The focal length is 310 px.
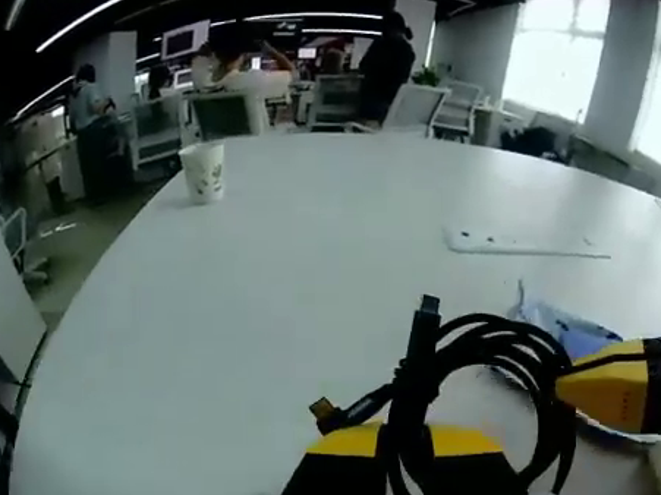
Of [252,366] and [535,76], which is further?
[535,76]

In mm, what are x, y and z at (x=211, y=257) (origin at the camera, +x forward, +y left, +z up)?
(322, 130, -7)

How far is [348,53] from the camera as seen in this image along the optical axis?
467.1cm

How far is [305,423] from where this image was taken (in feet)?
0.55

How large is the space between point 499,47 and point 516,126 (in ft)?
6.63

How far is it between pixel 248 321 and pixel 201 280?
8.2 cm

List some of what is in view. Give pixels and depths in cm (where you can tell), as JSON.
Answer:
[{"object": "white table", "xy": [263, 270], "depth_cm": 29.9}, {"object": "coiled black cable", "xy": [482, 372]}, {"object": "flat white strip", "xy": [526, 240], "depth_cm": 35.6}, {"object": "paper cup", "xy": [202, 167], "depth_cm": 41.0}]

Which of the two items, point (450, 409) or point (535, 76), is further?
point (535, 76)

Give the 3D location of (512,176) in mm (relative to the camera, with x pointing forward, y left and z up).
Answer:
(609, -402, 177)

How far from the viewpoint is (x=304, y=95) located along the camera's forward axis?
231.0 cm

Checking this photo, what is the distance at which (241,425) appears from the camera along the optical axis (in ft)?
0.54

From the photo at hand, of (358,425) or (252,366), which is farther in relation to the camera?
(252,366)

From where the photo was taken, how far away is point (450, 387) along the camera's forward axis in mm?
183

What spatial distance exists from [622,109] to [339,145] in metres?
2.81

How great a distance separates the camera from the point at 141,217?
0.42 meters

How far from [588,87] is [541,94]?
2.429 feet

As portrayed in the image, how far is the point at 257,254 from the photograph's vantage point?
322mm

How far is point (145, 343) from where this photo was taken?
0.722 feet
